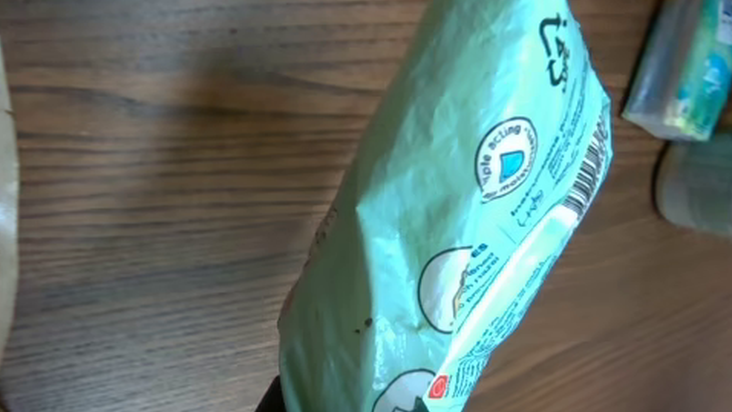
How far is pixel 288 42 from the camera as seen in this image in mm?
189

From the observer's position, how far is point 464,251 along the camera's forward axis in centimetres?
7.3

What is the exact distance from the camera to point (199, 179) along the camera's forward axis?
18.4 cm

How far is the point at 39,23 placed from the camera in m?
0.149

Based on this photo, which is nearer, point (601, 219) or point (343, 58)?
point (343, 58)

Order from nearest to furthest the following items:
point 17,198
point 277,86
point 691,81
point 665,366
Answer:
point 17,198, point 277,86, point 691,81, point 665,366

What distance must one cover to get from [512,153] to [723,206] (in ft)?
0.915

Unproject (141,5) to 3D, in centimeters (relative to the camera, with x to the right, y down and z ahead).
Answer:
(-7.4, -6.6, 16.2)

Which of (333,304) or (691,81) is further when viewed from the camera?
(691,81)

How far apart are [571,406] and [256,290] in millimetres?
251

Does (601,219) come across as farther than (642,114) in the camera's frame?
Yes

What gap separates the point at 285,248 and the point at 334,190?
0.032 meters

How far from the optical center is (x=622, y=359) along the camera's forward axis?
1.170 ft

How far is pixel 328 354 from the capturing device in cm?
6.9

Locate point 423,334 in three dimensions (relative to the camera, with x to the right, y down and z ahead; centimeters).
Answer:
(0.8, 1.8, 7.0)

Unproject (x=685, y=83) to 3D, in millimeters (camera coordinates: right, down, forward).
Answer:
(165, -63, 269)

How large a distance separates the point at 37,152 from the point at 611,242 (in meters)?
0.308

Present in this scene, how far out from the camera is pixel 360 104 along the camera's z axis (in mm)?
210

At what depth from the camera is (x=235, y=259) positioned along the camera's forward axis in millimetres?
198

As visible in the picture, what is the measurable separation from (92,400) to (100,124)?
0.345ft

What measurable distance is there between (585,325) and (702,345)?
0.156 meters

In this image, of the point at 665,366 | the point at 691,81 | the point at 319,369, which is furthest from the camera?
the point at 665,366

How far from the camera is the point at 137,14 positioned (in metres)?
0.162
